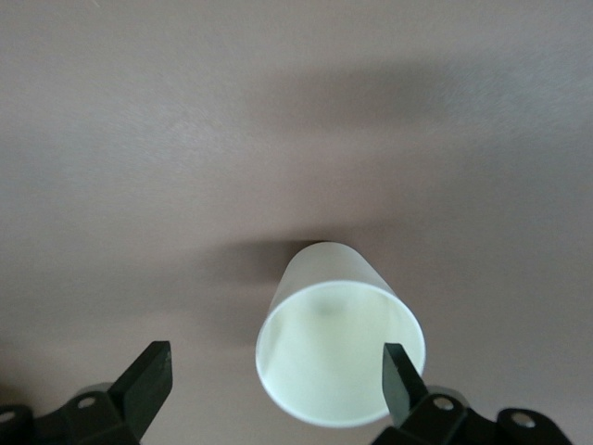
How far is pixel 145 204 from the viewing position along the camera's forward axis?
226 millimetres

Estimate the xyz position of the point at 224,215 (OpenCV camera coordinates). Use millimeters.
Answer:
(-47, -7, 228)

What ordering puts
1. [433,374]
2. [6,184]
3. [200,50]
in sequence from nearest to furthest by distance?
1. [200,50]
2. [6,184]
3. [433,374]

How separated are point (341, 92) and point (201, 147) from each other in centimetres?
8.9

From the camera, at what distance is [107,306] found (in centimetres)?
24.6

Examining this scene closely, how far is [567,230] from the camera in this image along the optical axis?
231 millimetres

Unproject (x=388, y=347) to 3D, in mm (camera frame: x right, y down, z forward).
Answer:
(36, 48, 144)

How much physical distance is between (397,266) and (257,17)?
172 millimetres

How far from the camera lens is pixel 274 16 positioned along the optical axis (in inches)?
7.71

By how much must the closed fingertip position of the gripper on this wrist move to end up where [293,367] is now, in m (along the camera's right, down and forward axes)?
(0.007, 0.014, 0.029)

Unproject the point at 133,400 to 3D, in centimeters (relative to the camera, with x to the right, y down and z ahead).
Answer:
(-5.5, 5.8, 11.8)

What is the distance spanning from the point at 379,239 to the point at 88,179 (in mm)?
187

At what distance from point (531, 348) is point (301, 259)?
0.607ft

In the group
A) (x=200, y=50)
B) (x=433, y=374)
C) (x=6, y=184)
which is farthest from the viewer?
(x=433, y=374)

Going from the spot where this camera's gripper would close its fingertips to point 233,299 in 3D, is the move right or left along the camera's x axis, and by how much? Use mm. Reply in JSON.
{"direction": "left", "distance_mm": 34}

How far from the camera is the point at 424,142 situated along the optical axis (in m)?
0.215

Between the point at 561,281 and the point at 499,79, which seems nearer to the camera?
the point at 499,79

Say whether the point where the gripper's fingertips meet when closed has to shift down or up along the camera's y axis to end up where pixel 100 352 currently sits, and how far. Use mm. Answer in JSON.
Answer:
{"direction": "down", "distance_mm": 29}

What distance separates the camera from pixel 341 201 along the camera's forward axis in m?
0.225

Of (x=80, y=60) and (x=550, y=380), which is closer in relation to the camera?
(x=80, y=60)

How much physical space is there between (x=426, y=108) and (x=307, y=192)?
86 mm

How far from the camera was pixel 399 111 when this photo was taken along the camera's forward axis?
210 mm

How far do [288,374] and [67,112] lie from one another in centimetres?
19.6

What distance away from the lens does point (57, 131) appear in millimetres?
213

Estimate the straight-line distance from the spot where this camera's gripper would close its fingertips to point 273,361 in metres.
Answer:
0.019

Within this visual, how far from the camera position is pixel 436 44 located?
200 mm
